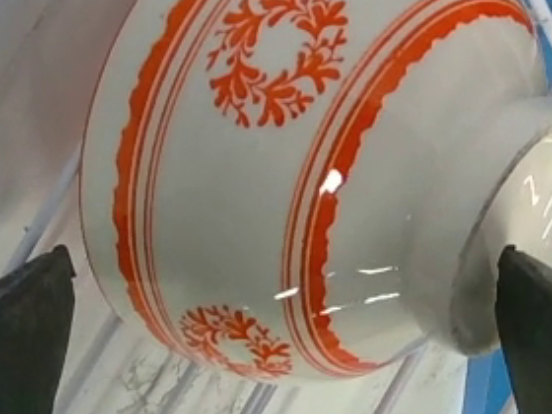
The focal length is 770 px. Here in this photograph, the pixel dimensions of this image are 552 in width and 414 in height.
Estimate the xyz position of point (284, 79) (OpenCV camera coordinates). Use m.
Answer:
(0.001, -0.020, 0.120)

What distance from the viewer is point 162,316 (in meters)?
0.142

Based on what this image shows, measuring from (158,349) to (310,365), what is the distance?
0.086 meters

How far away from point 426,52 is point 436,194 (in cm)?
2.3

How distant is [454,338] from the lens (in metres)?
0.135

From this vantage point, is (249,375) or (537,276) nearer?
(537,276)

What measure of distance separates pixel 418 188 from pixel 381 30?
0.085ft

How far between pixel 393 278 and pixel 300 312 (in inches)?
0.65

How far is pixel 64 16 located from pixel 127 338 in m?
0.091

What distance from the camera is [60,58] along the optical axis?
155mm

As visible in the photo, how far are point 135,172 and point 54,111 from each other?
0.133 ft

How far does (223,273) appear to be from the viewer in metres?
0.130

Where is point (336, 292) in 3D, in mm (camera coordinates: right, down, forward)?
(10, 14, 129)

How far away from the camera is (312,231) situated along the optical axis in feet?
0.404

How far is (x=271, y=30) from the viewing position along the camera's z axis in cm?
12.1

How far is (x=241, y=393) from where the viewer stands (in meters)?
0.259

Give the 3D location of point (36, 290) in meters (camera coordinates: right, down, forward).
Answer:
(-0.040, 0.014, 0.130)

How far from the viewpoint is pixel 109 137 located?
131 mm

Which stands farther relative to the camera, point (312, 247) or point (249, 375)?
point (249, 375)

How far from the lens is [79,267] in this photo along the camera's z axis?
0.603 ft
